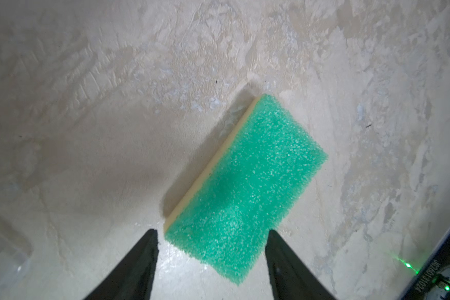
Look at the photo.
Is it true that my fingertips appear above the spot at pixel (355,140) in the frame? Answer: No.
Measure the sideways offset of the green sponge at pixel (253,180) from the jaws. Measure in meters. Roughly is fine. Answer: It comes to 0.03 m to the right.
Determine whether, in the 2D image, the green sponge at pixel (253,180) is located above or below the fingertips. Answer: In the 2D image, the green sponge at pixel (253,180) is above the fingertips.
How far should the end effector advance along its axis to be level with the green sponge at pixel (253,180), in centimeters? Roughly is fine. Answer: Approx. 4 cm.
